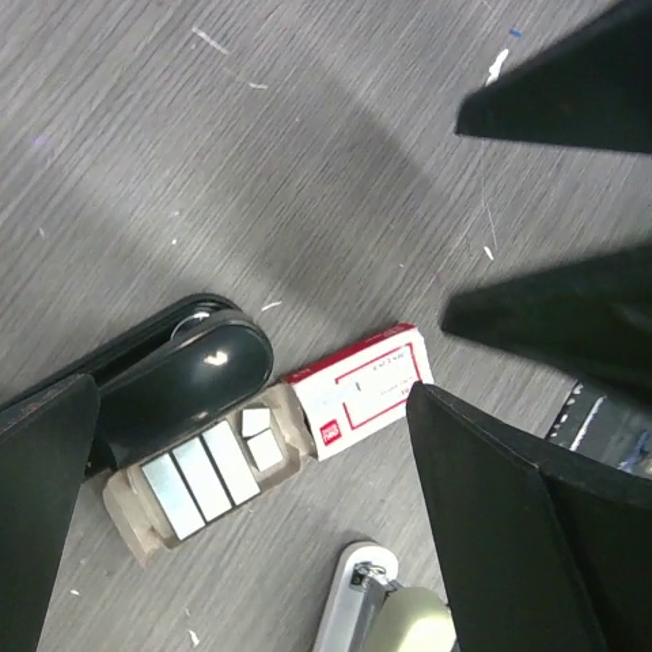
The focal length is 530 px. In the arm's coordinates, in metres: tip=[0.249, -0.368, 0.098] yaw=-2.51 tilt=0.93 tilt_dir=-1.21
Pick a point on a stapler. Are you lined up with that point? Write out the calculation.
Stapler: at (184, 368)
Where the gripper would land, going straight down: (231, 382)
Error right in the picture ≈ -0.015 m
Error up in the picture ≈ 0.005 m
Picture right, in the arm's axes = (cos(yaw), sin(yaw)) = (cos(-2.51), sin(-2.51)) = (-0.807, -0.590)
Picture up, in the arm's axes = (-sin(yaw), cos(yaw)) = (0.590, -0.807)
Move = error right * picture right + error up * picture up = -0.015 * (-0.807, -0.590) + 0.005 * (0.590, -0.807) = (0.015, 0.005) m
Goal = tip + move = (0.249, -0.368) + (0.015, 0.005) = (0.264, -0.363) m
Length of the move = sqrt(0.015^2 + 0.005^2) = 0.016 m
Lined up (within 0.02 m)? 0.016 < 0.02, so yes
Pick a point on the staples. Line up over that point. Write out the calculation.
Staples: at (197, 486)
Where the gripper would land, going straight down: (231, 382)
Error right in the picture ≈ 0.002 m
Error up in the picture ≈ -0.050 m
Picture right, in the arm's axes = (cos(yaw), sin(yaw)) = (cos(-2.51), sin(-2.51)) = (-0.807, -0.590)
Picture up, in the arm's axes = (-sin(yaw), cos(yaw)) = (0.590, -0.807)
Move = error right * picture right + error up * picture up = 0.002 * (-0.807, -0.590) + (-0.050) * (0.590, -0.807) = (-0.031, 0.039) m
Goal = tip + move = (0.249, -0.368) + (-0.031, 0.039) = (0.218, -0.329) m
Length of the move = sqrt((-0.031)^2 + 0.039^2) = 0.050 m
Lined up before the move (within 0.02 m)? 0.050 >= 0.02, so no
